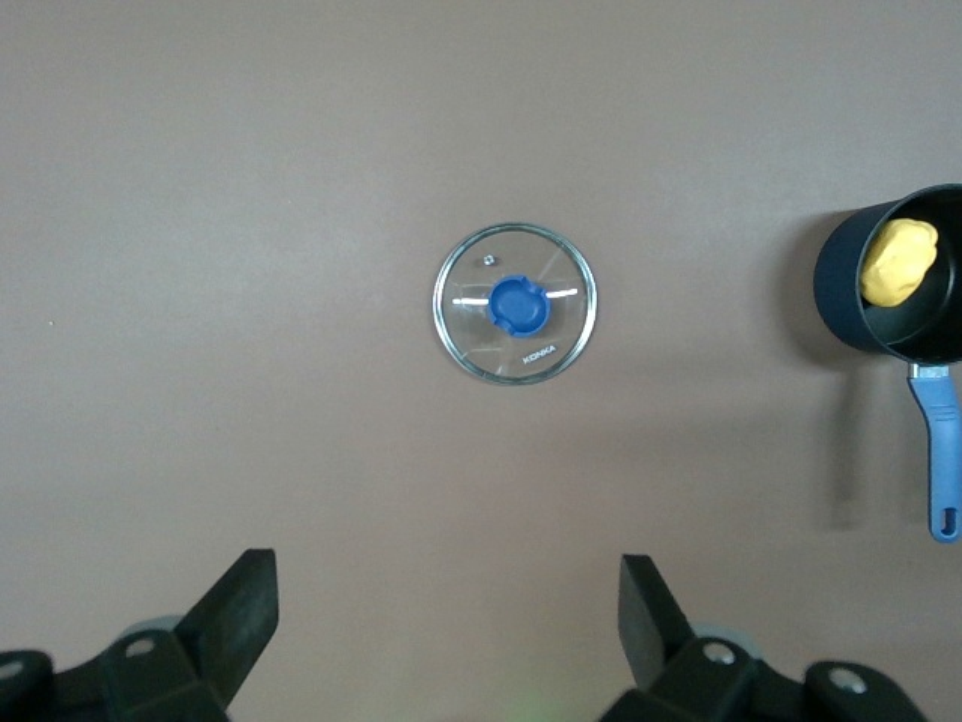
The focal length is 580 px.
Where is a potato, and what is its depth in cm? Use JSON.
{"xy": [899, 263], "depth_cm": 56.9}
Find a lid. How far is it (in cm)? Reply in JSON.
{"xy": [517, 306], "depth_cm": 56.7}
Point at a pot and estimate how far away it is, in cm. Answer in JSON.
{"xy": [842, 285], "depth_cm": 57.4}
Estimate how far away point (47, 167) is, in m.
0.60
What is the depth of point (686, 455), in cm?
65.1
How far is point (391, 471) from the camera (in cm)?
64.9
